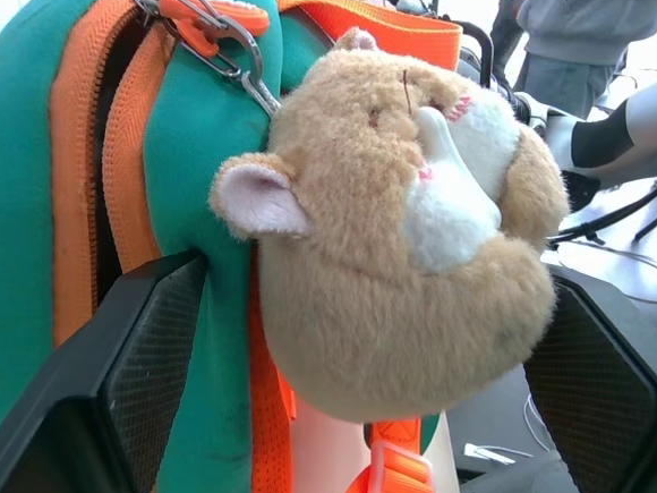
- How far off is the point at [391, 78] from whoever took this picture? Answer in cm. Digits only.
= 8.9
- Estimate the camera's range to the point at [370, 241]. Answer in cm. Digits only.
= 7.7
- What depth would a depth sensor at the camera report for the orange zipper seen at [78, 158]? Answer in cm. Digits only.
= 9.3
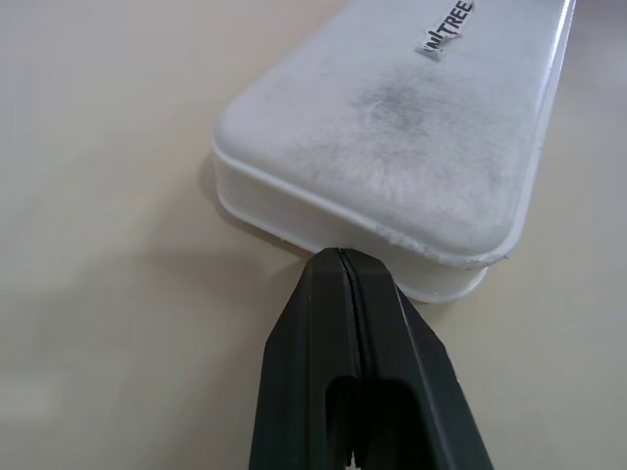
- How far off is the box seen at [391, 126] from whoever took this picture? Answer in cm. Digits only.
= 9.7
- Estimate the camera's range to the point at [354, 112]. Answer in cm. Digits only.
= 10.0
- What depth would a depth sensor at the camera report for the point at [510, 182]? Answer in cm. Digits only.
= 9.0
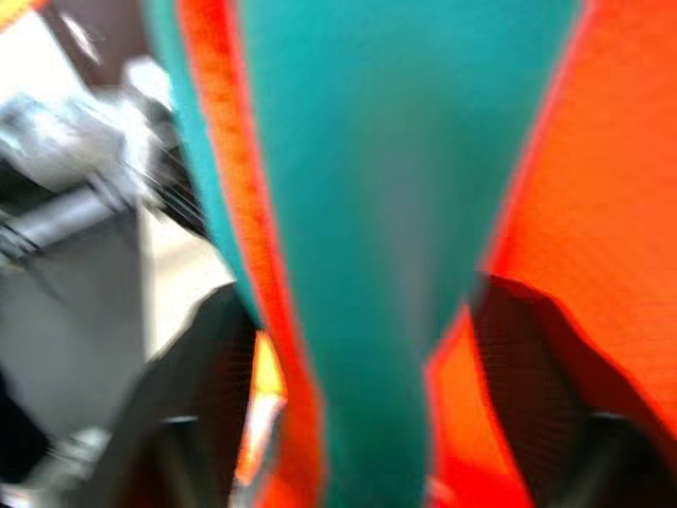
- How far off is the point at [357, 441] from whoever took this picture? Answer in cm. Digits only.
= 7.5
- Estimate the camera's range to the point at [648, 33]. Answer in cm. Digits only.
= 9.0
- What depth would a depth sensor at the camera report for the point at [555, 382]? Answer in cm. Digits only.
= 6.5
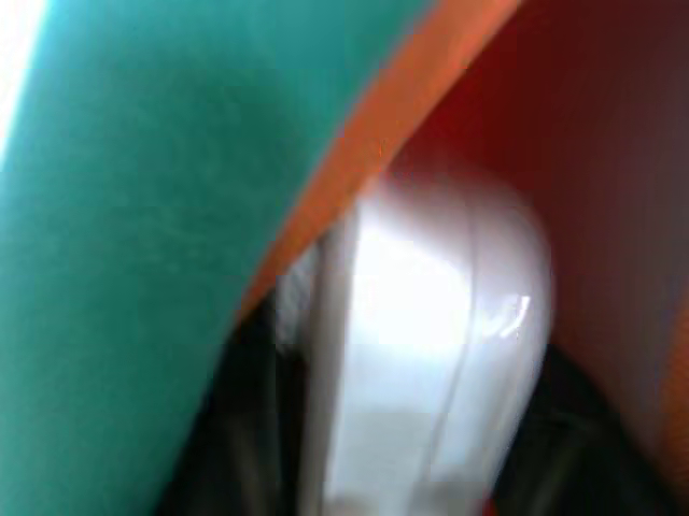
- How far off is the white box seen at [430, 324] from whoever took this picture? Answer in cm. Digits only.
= 5.5
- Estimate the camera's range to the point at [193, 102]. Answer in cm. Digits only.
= 5.2
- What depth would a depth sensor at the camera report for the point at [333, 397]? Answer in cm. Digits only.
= 5.6
